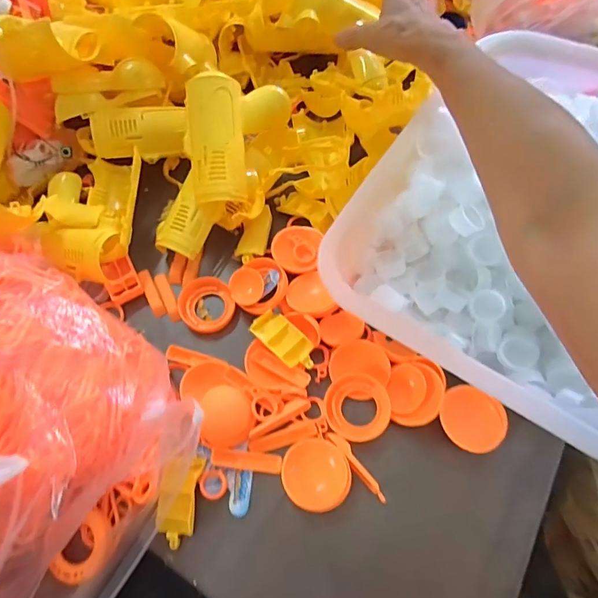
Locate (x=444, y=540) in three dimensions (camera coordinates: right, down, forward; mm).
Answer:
(116, 197, 338)

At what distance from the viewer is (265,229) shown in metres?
0.46

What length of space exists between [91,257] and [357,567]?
1.200 ft

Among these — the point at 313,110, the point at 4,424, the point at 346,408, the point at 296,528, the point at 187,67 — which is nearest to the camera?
the point at 4,424

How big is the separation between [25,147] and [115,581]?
468 mm

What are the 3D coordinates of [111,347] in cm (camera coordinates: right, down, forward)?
(-16.8, 4.3, 35.6)

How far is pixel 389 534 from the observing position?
341 mm

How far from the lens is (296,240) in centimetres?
44.7

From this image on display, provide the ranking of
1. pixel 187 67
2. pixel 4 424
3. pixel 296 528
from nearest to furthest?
pixel 4 424 < pixel 296 528 < pixel 187 67

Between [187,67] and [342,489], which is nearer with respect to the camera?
[342,489]

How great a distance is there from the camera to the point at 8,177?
460 millimetres

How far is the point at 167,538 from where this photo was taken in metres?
0.33

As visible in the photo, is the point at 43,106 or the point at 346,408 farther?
the point at 43,106

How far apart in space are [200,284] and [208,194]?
93 mm

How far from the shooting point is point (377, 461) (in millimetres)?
361

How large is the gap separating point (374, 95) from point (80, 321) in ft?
1.30

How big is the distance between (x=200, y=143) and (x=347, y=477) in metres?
0.34

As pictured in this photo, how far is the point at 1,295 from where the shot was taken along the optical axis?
0.34 meters

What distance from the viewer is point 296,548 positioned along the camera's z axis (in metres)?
0.34

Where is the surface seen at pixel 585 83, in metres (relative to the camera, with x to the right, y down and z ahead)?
(0.287, -0.218, 0.453)

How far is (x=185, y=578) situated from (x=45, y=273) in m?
0.31

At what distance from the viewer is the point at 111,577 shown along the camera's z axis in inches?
12.59

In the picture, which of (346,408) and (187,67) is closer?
(346,408)
